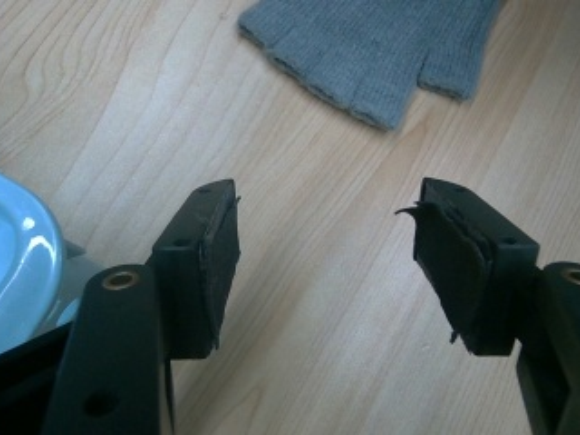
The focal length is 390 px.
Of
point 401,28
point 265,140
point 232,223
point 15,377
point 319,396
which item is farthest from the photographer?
point 401,28

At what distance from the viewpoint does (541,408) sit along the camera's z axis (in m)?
0.064

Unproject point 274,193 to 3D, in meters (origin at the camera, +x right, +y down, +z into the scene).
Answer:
(-0.007, -0.011, 0.174)

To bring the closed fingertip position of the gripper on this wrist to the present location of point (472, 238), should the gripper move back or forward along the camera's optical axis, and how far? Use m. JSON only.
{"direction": "back", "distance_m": 0.033}

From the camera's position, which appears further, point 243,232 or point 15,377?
point 243,232

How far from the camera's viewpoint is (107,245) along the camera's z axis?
0.523 ft

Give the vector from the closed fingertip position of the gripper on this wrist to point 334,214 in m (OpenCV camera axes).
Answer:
(0.006, -0.009, 0.061)

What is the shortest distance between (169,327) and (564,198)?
0.652 ft

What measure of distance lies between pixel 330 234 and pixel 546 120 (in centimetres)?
13.5

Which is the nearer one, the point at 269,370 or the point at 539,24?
the point at 269,370

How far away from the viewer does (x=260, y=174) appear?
0.575 feet

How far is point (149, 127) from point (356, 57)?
0.104 metres

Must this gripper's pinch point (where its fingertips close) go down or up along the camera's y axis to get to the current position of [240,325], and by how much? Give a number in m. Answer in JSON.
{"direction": "down", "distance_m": 0.035}

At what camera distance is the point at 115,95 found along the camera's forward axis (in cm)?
17.7

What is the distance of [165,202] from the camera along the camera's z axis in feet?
0.548

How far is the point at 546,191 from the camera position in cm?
19.1

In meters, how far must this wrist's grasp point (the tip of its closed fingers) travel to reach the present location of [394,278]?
0.068

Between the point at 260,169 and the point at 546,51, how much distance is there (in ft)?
0.581

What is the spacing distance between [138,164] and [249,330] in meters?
0.084

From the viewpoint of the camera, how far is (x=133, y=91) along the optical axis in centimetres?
17.9

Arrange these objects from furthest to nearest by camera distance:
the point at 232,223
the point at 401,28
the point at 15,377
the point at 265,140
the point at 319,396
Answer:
1. the point at 401,28
2. the point at 265,140
3. the point at 319,396
4. the point at 232,223
5. the point at 15,377

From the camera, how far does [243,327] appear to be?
0.157m

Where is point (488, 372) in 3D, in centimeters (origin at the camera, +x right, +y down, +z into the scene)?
(8.5, 6.6, 16.5)

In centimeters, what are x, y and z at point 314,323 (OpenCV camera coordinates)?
(1.0, 4.3, 16.1)

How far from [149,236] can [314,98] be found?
0.098 m

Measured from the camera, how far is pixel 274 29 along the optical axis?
0.190m
